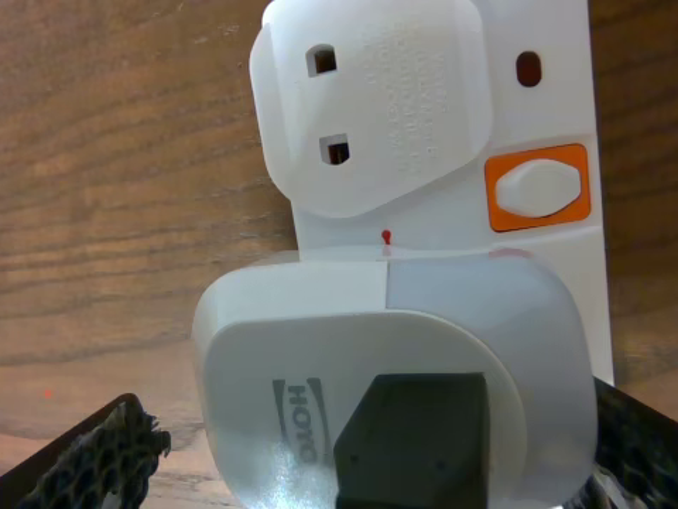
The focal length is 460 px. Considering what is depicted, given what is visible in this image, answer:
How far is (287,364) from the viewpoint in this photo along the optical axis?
76 millimetres

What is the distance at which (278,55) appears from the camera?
96 millimetres

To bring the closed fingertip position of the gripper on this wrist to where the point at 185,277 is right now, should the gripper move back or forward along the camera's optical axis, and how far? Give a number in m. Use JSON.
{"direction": "forward", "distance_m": 0.051}

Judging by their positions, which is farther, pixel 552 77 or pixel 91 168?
pixel 91 168

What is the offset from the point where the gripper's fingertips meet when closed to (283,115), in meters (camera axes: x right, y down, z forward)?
(-0.009, -0.064, 0.002)

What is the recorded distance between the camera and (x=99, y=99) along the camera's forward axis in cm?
14.1

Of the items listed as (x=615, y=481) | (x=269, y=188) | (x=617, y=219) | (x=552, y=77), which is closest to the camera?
(x=615, y=481)

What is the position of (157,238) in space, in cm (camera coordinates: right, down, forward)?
(-5.8, -0.5, 14.6)

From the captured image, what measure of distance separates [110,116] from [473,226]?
116 mm

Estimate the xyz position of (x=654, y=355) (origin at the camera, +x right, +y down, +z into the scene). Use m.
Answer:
(0.079, 0.025, 0.116)

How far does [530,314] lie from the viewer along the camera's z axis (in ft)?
0.228

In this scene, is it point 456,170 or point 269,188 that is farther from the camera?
point 269,188

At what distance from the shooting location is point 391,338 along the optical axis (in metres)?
0.070

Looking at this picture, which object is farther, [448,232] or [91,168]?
[91,168]

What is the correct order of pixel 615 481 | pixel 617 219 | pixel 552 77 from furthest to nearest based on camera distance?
pixel 617 219
pixel 552 77
pixel 615 481

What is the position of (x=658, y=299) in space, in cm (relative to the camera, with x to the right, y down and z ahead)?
(7.8, 1.1, 11.3)

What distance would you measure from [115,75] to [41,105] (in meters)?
0.030

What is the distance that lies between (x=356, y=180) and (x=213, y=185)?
0.193 ft

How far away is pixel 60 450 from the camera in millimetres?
69

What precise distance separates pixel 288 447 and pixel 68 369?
0.410 ft

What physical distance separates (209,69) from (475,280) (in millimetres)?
102

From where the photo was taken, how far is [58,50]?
141 mm

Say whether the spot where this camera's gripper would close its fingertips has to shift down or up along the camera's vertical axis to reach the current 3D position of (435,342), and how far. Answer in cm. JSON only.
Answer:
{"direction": "up", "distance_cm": 2.1}

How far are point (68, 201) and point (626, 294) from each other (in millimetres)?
169

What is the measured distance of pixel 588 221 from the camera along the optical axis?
0.309 feet

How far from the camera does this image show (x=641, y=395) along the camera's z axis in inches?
4.67

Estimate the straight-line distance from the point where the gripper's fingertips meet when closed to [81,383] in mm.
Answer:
116
